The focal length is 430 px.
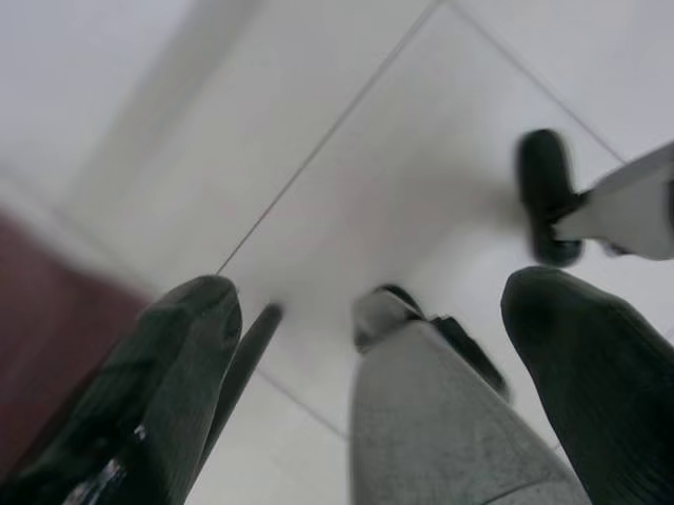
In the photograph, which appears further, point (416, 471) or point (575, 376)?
point (416, 471)

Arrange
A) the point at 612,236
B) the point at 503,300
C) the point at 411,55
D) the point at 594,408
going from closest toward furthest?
the point at 594,408
the point at 503,300
the point at 612,236
the point at 411,55

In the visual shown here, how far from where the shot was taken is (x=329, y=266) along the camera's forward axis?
1.871 ft

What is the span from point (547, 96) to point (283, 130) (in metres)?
0.339

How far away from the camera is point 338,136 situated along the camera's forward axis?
552mm

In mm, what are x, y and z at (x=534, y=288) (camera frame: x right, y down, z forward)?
(41, 7, 92)

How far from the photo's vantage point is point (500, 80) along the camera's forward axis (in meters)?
0.542

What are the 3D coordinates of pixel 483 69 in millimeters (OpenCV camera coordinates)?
(179, -233, 540)

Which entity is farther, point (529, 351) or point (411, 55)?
point (411, 55)

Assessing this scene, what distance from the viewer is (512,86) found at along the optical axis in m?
0.543

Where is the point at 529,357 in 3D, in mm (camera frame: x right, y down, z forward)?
(40, 22, 93)

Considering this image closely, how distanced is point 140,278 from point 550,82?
1.941 feet

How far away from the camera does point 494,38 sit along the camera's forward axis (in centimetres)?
53.5

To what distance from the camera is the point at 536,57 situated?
0.538m

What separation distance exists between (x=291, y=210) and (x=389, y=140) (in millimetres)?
156

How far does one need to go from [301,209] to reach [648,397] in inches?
20.39

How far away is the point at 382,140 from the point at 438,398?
453 mm

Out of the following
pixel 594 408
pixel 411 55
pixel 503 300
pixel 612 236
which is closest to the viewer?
pixel 594 408

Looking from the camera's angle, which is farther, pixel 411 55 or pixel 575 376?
pixel 411 55

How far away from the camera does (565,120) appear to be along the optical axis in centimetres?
54.9

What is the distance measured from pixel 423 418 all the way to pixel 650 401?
3.29 inches

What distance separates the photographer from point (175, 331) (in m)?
0.069

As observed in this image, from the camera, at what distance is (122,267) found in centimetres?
57.7
